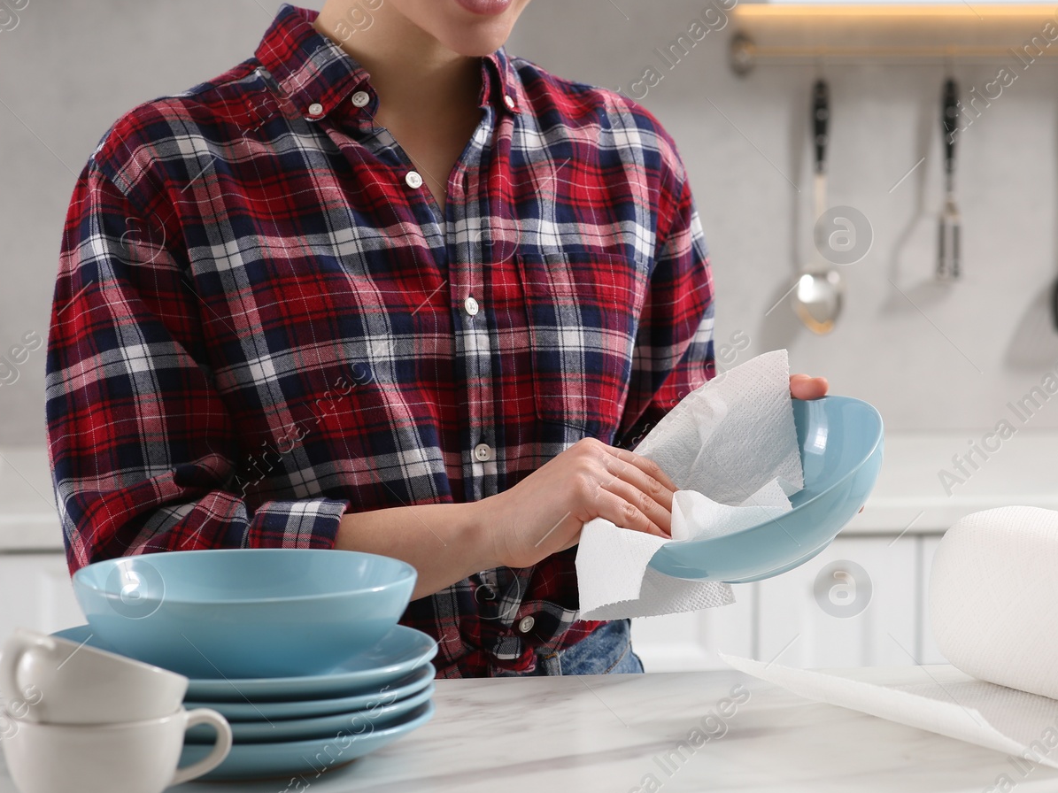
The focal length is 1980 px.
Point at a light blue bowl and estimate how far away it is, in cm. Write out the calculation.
Location: (243, 608)
Edge pixels: (82, 611), (408, 602)
Size in pixels = sqrt((408 - 82)**2 + (611 - 602)**2) = 326 px
Actual size ~ 17.8 cm
Distance = focal length * actual size / size in pixels = 1980 * 17.8 / 326 = 108.1 cm
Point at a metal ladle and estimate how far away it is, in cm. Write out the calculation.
Location: (820, 273)
Edge pixels: (817, 333), (820, 81)
Size in pixels = sqrt((820 - 817)**2 + (333 - 81)**2) = 252 px
Actual size ~ 32.2 cm
Distance = focal length * actual size / size in pixels = 1980 * 32.2 / 252 = 253.0 cm
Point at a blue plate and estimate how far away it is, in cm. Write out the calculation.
Location: (321, 686)
Edge pixels: (55, 635), (429, 660)
Size in pixels = sqrt((429 - 55)**2 + (660 - 635)**2) = 375 px
Actual size ~ 20.8 cm
Distance = focal length * actual size / size in pixels = 1980 * 20.8 / 375 = 109.8 cm
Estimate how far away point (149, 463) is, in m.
1.338
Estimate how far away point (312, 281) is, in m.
1.405
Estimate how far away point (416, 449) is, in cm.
141.2
